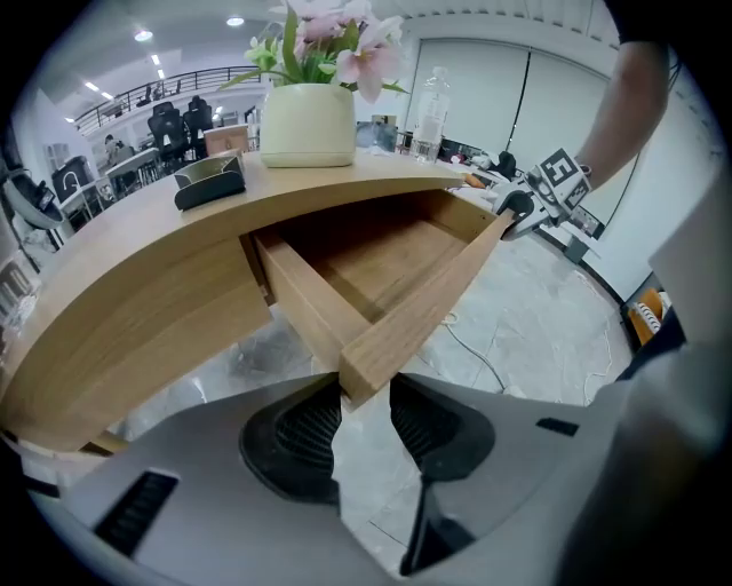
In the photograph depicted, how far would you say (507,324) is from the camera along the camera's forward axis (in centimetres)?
62.3

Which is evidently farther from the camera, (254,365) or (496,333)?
(496,333)

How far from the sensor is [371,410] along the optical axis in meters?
0.40

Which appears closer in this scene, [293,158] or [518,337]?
[293,158]

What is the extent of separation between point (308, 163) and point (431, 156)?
0.35 m

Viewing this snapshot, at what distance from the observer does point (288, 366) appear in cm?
46.7

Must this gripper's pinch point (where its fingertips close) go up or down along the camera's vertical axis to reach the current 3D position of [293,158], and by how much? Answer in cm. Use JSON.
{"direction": "up", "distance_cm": 17.9}

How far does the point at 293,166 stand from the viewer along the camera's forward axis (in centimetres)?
14.2

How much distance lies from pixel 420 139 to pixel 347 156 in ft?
0.98

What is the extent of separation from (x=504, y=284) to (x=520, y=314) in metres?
0.21

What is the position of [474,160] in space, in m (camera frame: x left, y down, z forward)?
(-1.606, -1.899, 1.898)

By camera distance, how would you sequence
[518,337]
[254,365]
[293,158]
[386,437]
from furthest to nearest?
1. [518,337]
2. [254,365]
3. [386,437]
4. [293,158]

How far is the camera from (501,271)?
895mm

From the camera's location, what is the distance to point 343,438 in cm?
34.4

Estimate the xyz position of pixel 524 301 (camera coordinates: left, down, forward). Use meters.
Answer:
(-0.869, 0.059, 0.731)

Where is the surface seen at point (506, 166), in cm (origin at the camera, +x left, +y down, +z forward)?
(-193.1, -169.1, 162.7)

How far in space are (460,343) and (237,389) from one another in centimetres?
74.2

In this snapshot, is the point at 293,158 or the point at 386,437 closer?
the point at 293,158

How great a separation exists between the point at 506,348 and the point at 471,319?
0.597 ft

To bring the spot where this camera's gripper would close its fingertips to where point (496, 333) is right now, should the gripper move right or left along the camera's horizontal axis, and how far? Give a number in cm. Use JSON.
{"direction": "right", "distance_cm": 53.5}

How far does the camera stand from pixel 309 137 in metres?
0.12

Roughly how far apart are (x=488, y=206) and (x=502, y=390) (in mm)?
1599

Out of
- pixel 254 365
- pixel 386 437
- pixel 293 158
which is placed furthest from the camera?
pixel 254 365

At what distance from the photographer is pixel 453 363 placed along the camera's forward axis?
507 mm

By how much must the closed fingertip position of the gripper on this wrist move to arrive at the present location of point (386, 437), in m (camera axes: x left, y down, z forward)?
(-0.048, 0.319, 0.245)

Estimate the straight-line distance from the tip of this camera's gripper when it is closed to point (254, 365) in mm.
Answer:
517

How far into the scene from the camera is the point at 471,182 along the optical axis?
170.4 centimetres
